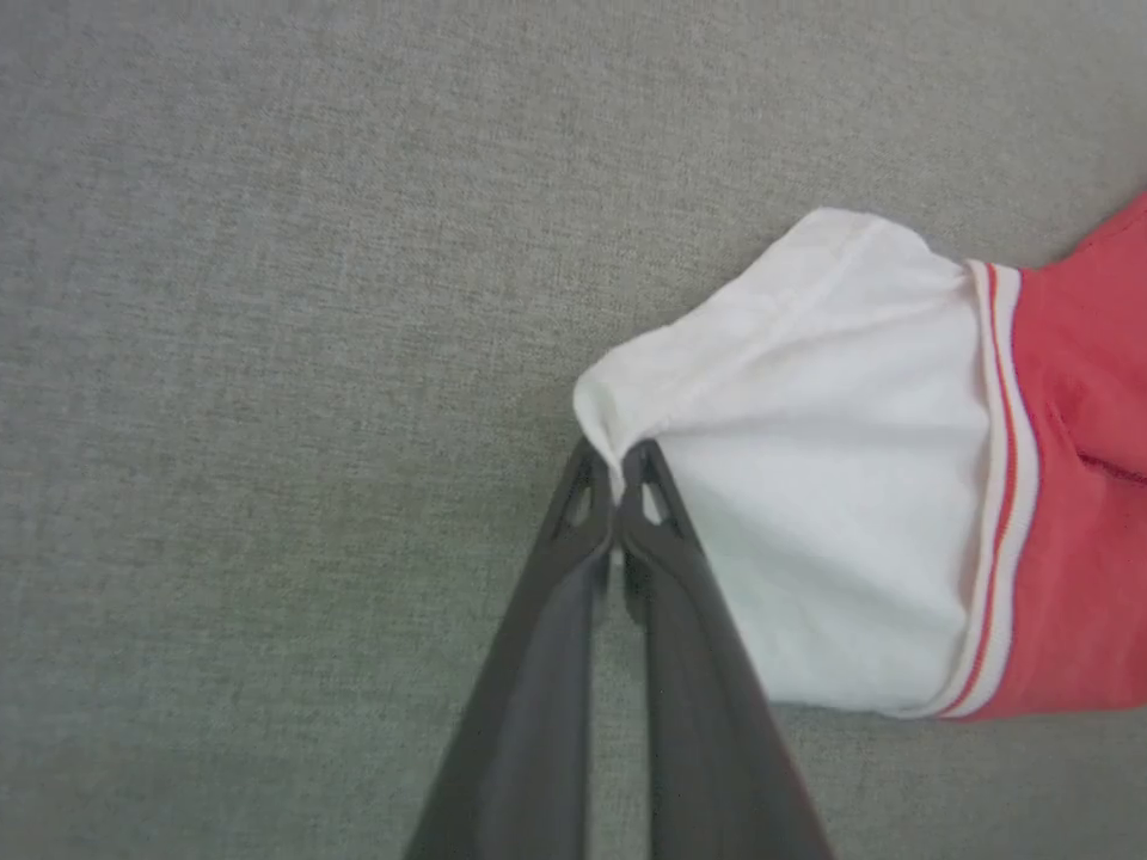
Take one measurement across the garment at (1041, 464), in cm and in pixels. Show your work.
True span ≈ 13.4 cm
Edge pixels: (975, 262), (1120, 707)
Span in pixels = sqrt((1120 - 975)^2 + (707 - 262)^2) = 468 px
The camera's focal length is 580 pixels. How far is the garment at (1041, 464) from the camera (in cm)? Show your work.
Distance from the camera = focal length * true span / span in pixels = 580 * 13.4 / 468 = 16.6 cm
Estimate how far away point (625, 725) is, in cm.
13.3
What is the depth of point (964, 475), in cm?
14.9
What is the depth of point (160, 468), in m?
0.117
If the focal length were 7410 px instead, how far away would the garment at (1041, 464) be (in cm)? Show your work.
Distance from the camera = focal length * true span / span in pixels = 7410 * 13.4 / 468 = 212.2 cm
